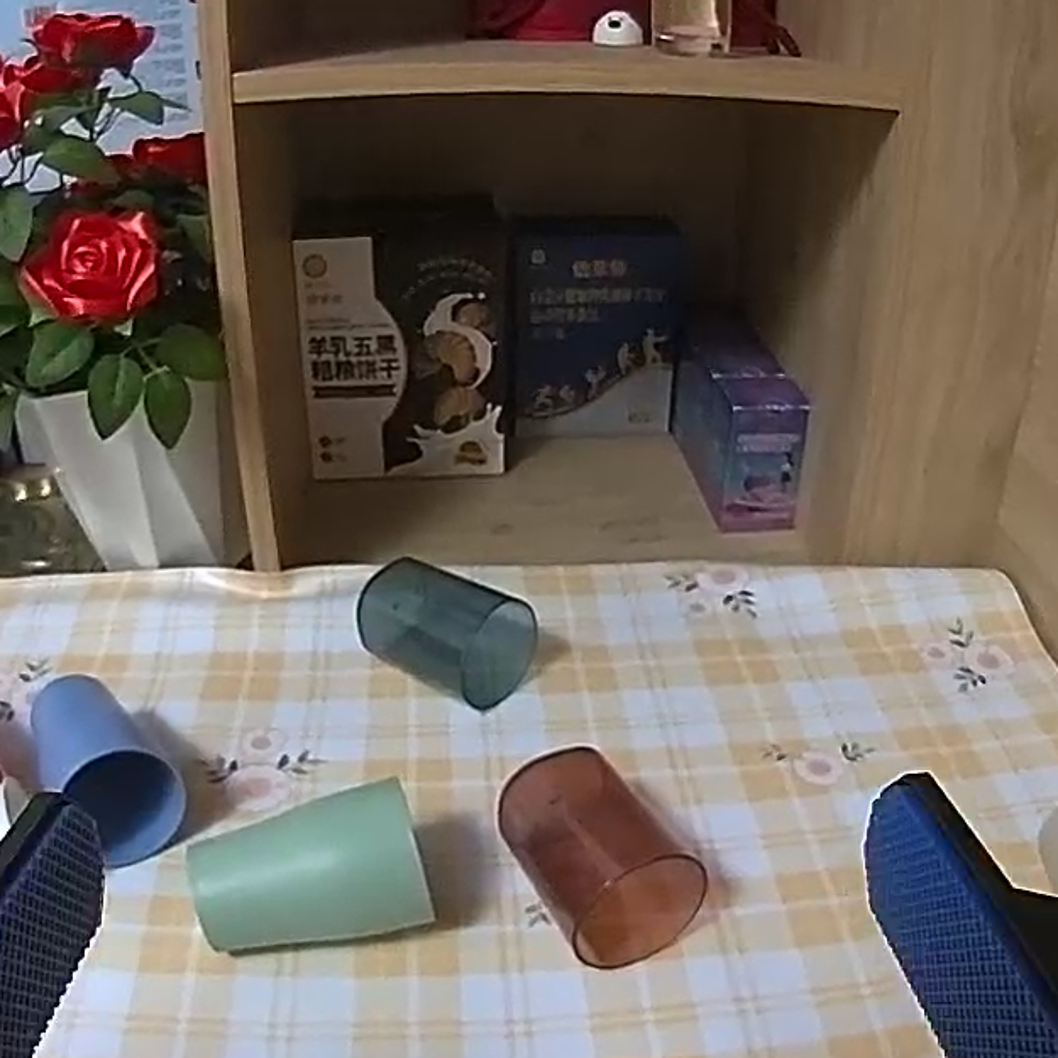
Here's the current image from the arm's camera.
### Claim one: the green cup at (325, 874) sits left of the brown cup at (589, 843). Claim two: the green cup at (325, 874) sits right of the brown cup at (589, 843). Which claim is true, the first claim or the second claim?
The first claim.

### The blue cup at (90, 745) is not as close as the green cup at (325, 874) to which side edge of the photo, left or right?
Right.

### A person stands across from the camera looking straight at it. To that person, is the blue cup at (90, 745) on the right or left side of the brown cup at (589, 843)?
Right.

